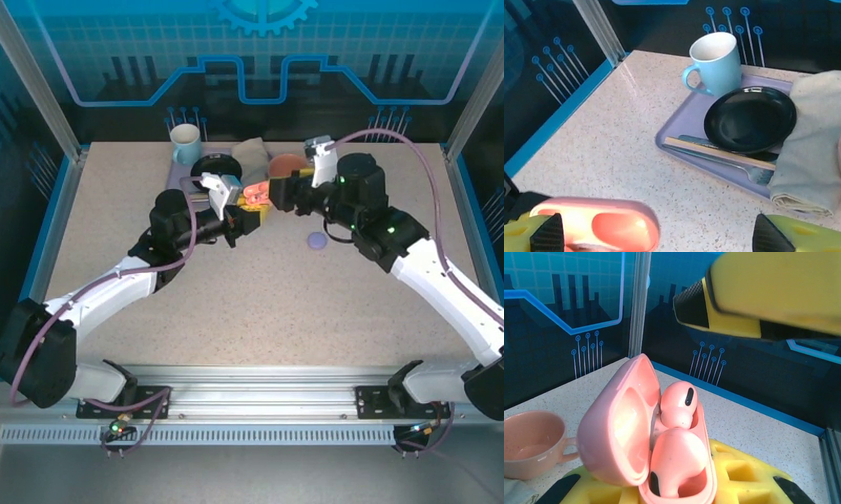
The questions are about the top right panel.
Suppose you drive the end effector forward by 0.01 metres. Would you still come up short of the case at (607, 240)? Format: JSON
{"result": true}
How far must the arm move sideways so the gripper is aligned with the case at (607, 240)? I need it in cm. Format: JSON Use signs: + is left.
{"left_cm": 2.1}
